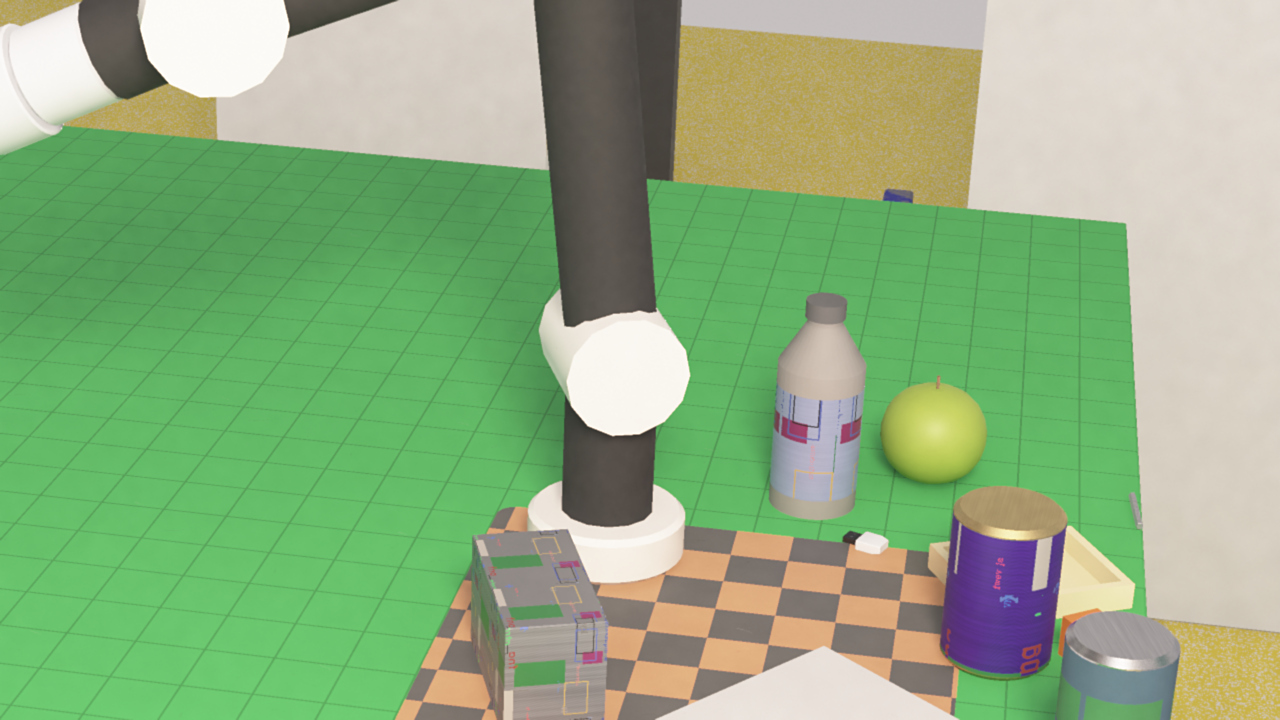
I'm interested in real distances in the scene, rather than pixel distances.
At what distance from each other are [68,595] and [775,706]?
49.7 centimetres

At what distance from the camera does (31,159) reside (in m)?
2.516

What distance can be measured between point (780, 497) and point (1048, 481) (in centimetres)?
22.3

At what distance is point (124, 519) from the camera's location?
178.4cm

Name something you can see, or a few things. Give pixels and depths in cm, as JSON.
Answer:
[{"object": "can", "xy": [1002, 582], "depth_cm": 158.9}]

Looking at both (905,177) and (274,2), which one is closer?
(274,2)

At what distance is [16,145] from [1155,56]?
192.8 cm

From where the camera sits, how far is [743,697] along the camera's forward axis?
60.44 inches

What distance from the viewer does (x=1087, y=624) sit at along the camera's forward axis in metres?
1.443

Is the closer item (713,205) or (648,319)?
(648,319)

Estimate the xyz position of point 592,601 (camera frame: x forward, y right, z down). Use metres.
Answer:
(1.534, -0.029, 0.150)

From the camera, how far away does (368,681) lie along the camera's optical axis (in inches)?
62.50

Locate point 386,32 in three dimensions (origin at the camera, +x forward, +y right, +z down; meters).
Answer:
(4.073, -0.418, -0.540)

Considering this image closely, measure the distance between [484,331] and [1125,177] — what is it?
1304mm

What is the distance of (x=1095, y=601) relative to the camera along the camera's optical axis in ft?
5.605

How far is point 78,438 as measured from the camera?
1.907 meters

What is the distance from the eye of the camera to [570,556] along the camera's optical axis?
158.9 centimetres

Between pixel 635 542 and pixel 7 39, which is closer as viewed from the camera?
pixel 7 39
